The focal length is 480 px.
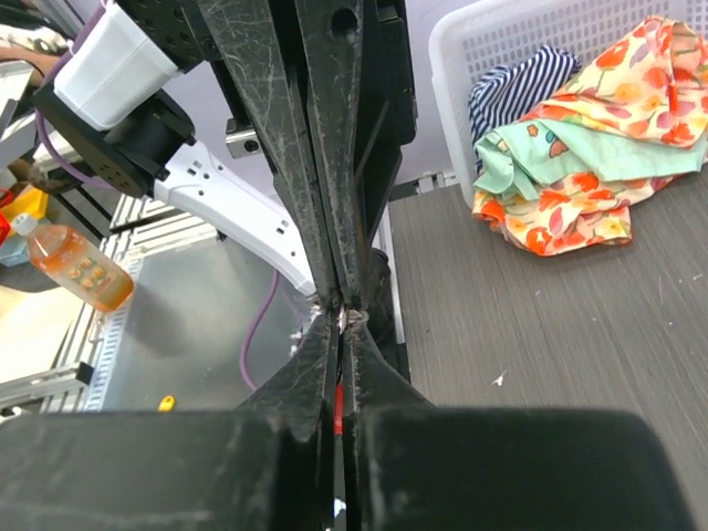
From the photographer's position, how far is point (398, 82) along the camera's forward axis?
6.81 inches

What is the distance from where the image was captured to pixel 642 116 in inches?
22.11

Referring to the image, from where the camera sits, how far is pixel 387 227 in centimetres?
72.1

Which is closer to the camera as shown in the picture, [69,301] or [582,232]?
[582,232]

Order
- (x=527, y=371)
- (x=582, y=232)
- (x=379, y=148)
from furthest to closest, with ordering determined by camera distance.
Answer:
1. (x=582, y=232)
2. (x=527, y=371)
3. (x=379, y=148)

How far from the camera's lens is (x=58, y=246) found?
71.0 cm

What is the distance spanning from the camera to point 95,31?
32.4 cm

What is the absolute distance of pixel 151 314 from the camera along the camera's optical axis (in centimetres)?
78.3

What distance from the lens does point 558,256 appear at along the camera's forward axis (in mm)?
595

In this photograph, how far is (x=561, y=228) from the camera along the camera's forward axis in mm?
561

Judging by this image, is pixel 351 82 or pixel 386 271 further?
pixel 386 271

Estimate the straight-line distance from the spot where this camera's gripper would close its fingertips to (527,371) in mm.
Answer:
435

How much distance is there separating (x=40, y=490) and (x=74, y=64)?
0.419 meters

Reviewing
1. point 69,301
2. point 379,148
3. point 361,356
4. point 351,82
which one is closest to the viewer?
point 361,356

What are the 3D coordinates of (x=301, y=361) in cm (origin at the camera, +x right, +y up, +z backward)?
(-1.1, -2.1, -10.4)

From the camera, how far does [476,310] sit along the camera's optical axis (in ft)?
1.940

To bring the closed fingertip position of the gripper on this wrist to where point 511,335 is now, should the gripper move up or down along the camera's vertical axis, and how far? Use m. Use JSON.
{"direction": "down", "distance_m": 0.062}

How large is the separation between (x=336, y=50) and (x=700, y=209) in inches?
23.68

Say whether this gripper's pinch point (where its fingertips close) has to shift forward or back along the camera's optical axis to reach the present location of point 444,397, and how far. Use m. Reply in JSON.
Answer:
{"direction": "forward", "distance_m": 0.394}

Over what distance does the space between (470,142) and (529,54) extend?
0.131 m

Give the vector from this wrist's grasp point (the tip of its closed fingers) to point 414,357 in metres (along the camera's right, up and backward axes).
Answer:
(0.077, -0.092, -0.432)

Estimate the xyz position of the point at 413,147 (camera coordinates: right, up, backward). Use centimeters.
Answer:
(9.5, 18.9, -77.2)

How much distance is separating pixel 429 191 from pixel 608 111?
0.259 meters

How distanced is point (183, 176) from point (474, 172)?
385 millimetres

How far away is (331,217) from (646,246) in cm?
55.2

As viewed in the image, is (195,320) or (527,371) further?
(195,320)

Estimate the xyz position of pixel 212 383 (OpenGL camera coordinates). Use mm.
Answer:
(-195, -163, -660)
